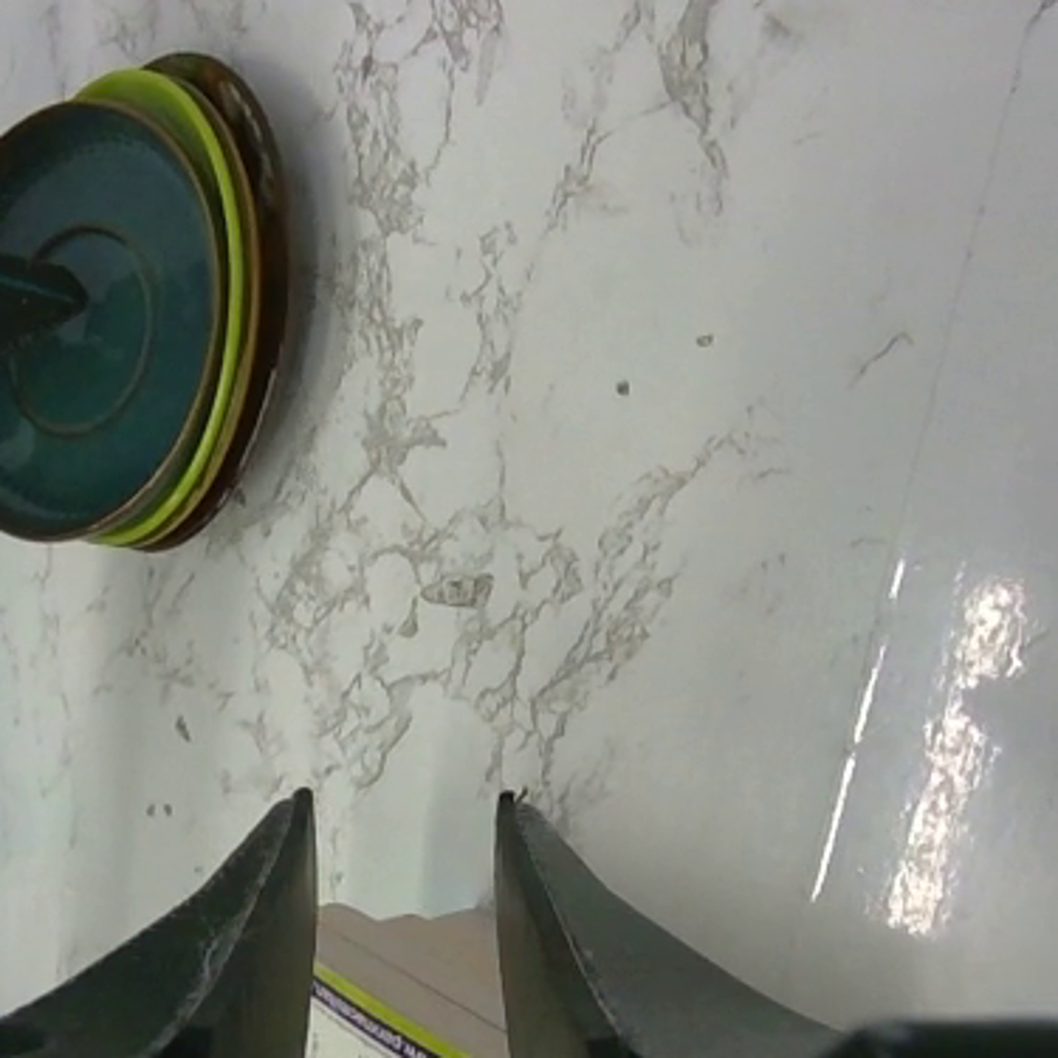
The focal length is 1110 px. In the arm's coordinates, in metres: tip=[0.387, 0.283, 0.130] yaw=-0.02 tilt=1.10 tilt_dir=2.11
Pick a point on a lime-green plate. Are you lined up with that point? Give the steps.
Lime-green plate: pixel (159, 97)
Spot straight below the gripper: (805, 764)
Offset right in the image ≈ -0.189 m
Offset up in the image ≈ 0.195 m
Image right, in the arm's axes = (cos(yaw), sin(yaw)) = (cos(-0.02), sin(-0.02)) = (1.000, -0.020)
Image up, in the arm's axes = (-sin(yaw), cos(yaw)) = (0.020, 1.000)
Move = offset right * image right + offset up * image up = -0.189 * (1.000, -0.020) + 0.195 * (0.020, 1.000) = (-0.185, 0.199) m
Target = tip + move = (0.387, 0.283) + (-0.185, 0.199) = (0.202, 0.482) m
Distance to move = sqrt((-0.185)^2 + 0.199^2) = 0.272 m
Lined up (within 0.02 m)? 0.272 >= 0.02, so no
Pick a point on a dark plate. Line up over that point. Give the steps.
Dark plate: pixel (77, 430)
Spot straight below the gripper: (805, 764)
Offset right in the image ≈ -0.237 m
Offset up in the image ≈ 0.100 m
Image right, in the arm's axes = (cos(yaw), sin(yaw)) = (cos(-0.02), sin(-0.02)) = (1.000, -0.020)
Image up, in the arm's axes = (-sin(yaw), cos(yaw)) = (0.020, 1.000)
Move = offset right * image right + offset up * image up = -0.237 * (1.000, -0.020) + 0.100 * (0.020, 1.000) = (-0.235, 0.105) m
Target = tip + move = (0.387, 0.283) + (-0.235, 0.105) = (0.152, 0.388) m
Distance to move = sqrt((-0.235)^2 + 0.105^2) = 0.257 m
Lined up before moving (within 0.02 m)? 0.257 >= 0.02, so no
